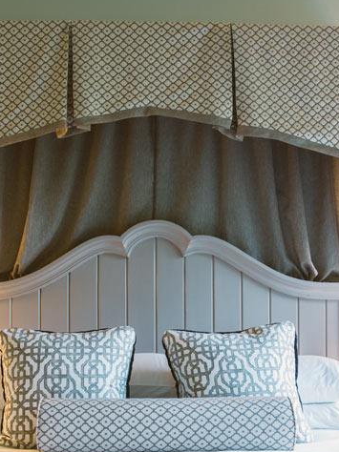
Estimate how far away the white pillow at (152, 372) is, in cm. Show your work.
Endpoints: (130, 381), (175, 381)
Real size ≈ 17.6 cm
Size in pixels = 175 − 130 = 45 px
Focal length ≈ 630 px
Depth = focal length × real size ÷ size in pixels = 630 × 17.6 ÷ 45 = 246.4 cm
